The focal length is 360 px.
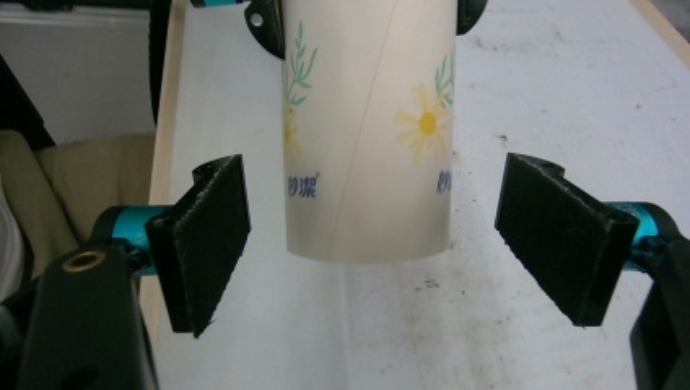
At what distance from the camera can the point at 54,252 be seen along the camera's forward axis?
11.00 inches

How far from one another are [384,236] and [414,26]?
5.4cm

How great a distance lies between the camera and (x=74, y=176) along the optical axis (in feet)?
1.071

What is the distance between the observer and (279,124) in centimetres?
27.3

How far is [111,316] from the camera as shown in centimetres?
5.2

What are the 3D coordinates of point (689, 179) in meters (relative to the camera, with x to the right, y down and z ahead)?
(0.288, -0.012, 0.294)

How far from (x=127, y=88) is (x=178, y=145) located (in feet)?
3.361

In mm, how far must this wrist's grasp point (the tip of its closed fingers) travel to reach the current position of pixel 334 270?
118

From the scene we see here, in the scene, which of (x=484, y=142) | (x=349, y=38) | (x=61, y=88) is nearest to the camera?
(x=349, y=38)

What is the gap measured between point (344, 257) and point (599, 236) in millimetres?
57

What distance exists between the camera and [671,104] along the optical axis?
0.340 m

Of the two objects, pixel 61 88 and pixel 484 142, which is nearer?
pixel 484 142

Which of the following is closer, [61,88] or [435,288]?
[435,288]

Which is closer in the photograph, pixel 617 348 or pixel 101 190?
pixel 617 348

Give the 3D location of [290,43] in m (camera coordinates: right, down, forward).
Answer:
(-0.015, -0.041, 0.096)

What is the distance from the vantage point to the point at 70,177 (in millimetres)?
326

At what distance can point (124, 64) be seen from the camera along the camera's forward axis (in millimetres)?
1120

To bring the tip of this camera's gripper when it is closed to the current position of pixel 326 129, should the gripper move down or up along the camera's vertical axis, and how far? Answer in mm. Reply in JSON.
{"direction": "up", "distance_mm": 24}

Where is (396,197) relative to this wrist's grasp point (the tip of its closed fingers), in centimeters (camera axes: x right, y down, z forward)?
(0.5, -0.6, -1.8)

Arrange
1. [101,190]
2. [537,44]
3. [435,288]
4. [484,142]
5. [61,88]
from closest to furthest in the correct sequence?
[435,288] → [484,142] → [101,190] → [537,44] → [61,88]

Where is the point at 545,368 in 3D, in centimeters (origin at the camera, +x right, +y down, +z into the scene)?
(11.9, 10.3, 20.7)

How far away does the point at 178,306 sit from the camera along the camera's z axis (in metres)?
0.068

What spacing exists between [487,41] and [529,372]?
302 millimetres

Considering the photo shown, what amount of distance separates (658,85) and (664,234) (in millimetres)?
399

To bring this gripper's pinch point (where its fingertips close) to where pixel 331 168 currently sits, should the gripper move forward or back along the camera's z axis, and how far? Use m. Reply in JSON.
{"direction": "back", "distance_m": 0.018}

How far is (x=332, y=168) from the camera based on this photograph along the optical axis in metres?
0.095
